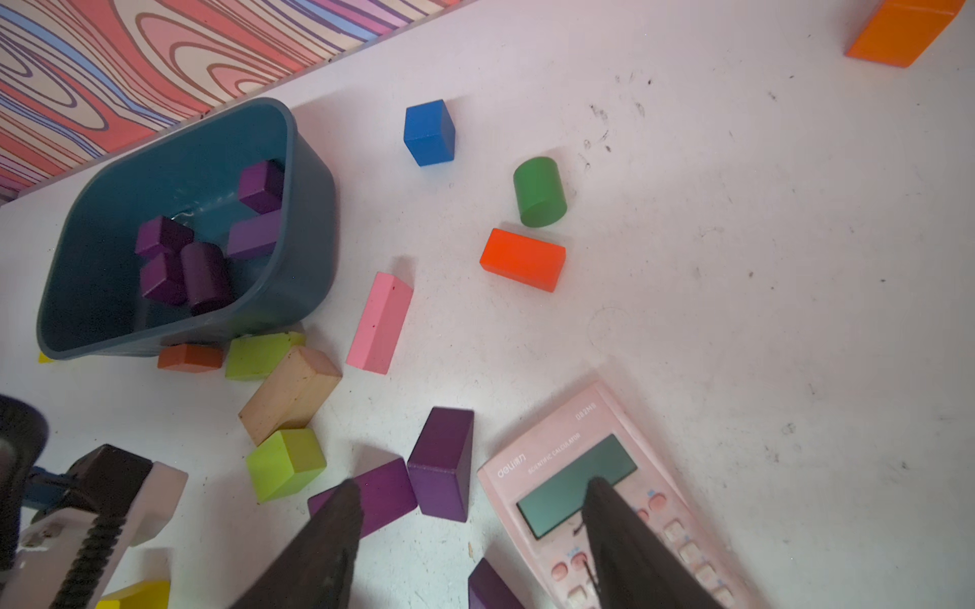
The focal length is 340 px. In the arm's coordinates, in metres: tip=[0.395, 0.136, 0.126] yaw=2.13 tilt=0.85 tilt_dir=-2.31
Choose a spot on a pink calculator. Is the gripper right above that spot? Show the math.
Pink calculator: pixel (587, 442)
Spot straight below the gripper: (525, 469)
Offset right in the picture ≈ 0.033 m
Offset up in the picture ≈ 0.013 m
Picture right, in the arm's axes = (cos(yaw), sin(yaw)) = (cos(2.13), sin(2.13)) = (-0.531, 0.848)
Picture up, in the arm's axes = (-sin(yaw), cos(yaw)) = (-0.848, -0.531)
Move = offset right × picture right + offset up × picture up = 0.033 × (-0.531, 0.848) + 0.013 × (-0.848, -0.531) = (-0.029, 0.021) m
Goal = tip + move = (0.395, 0.136) + (-0.029, 0.021) = (0.366, 0.157) m
Distance to move = √((-0.029)² + 0.021²) = 0.036 m
Lined up (within 0.02 m)? 0.036 ≥ 0.02, so no
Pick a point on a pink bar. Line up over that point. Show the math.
Pink bar: pixel (381, 324)
Spot straight below the gripper: (525, 469)
Offset right in the picture ≈ -0.091 m
Offset up in the picture ≈ 0.079 m
Picture right, in the arm's axes = (cos(yaw), sin(yaw)) = (cos(2.13), sin(2.13)) = (-0.531, 0.848)
Picture up, in the arm's axes = (-sin(yaw), cos(yaw)) = (-0.848, -0.531)
Move = offset right × picture right + offset up × picture up = -0.091 × (-0.531, 0.848) + 0.079 × (-0.848, -0.531) = (-0.019, -0.119) m
Goal = tip + move = (0.395, 0.136) + (-0.019, -0.119) = (0.376, 0.017) m
Distance to move = √((-0.019)² + (-0.119)²) = 0.121 m
Lined up to begin with (within 0.02 m)? 0.121 ≥ 0.02, so no
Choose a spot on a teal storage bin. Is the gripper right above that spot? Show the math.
Teal storage bin: pixel (174, 180)
Spot straight below the gripper: (525, 469)
Offset right in the picture ≈ -0.315 m
Offset up in the picture ≈ 0.223 m
Picture right, in the arm's axes = (cos(yaw), sin(yaw)) = (cos(2.13), sin(2.13)) = (-0.531, 0.848)
Picture up, in the arm's axes = (-sin(yaw), cos(yaw)) = (-0.848, -0.531)
Move = offset right × picture right + offset up × picture up = -0.315 × (-0.531, 0.848) + 0.223 × (-0.848, -0.531) = (-0.022, -0.386) m
Goal = tip + move = (0.395, 0.136) + (-0.022, -0.386) = (0.373, -0.250) m
Distance to move = √((-0.022)² + (-0.386)²) = 0.387 m
Lined up (within 0.02 m)? 0.387 ≥ 0.02, so no
